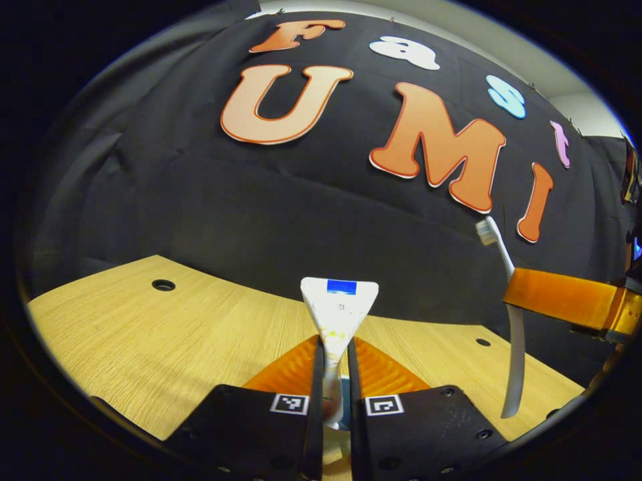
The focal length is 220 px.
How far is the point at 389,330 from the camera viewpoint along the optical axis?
454 millimetres

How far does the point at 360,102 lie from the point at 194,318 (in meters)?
0.626

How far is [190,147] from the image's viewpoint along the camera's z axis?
17.47 inches

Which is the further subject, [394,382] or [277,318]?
[277,318]

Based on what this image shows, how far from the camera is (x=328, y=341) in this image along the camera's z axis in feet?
0.378

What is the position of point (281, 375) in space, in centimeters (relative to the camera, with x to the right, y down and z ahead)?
(-2.0, 7.3, 8.3)

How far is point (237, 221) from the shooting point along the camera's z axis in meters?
0.477

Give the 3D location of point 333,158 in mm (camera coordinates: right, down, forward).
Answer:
(26, -210, 450)

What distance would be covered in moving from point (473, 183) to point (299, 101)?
1.677 feet

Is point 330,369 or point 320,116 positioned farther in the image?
point 320,116

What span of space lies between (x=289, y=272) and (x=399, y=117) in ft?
1.700

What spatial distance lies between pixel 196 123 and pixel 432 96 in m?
0.657

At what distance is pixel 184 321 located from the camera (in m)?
0.264

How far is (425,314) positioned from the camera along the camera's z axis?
1.710 feet

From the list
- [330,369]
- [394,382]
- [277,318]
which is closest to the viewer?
[394,382]

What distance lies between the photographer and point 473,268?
19.53 inches

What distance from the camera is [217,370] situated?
190 mm

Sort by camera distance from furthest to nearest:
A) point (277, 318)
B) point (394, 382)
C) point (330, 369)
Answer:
point (277, 318) > point (330, 369) > point (394, 382)

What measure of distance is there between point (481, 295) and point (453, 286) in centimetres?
14.0

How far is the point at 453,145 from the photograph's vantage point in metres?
0.434

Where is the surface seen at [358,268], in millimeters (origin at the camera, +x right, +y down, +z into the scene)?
(87, 74, 494)

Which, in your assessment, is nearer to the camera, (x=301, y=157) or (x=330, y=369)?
(x=330, y=369)

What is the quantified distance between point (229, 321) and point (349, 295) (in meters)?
0.275
